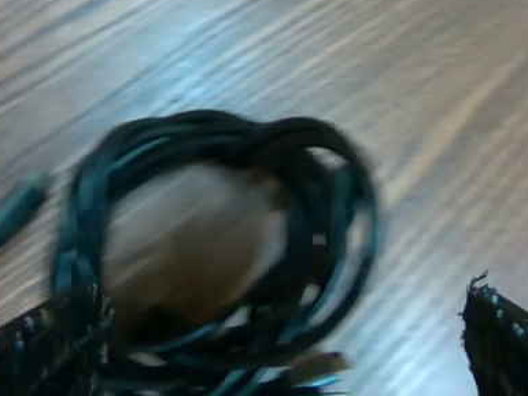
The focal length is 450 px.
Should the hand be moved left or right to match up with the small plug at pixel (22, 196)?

left

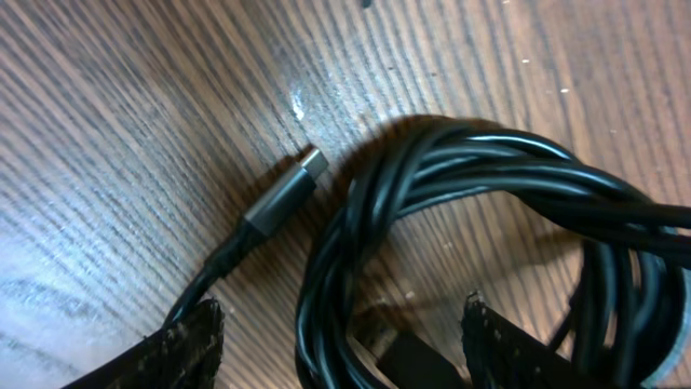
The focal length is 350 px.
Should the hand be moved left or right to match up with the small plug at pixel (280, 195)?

left

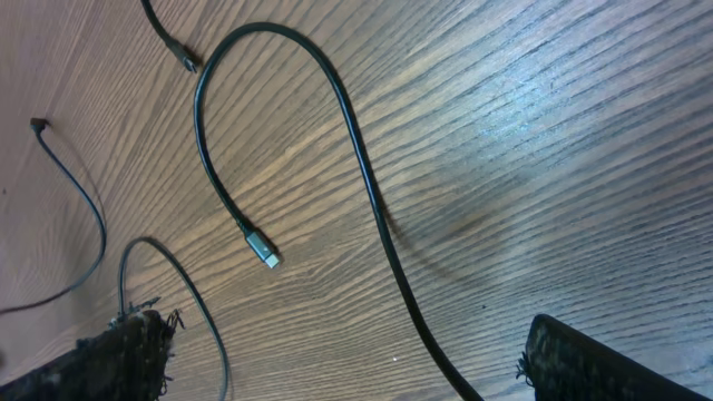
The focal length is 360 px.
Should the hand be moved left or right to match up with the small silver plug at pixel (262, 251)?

left

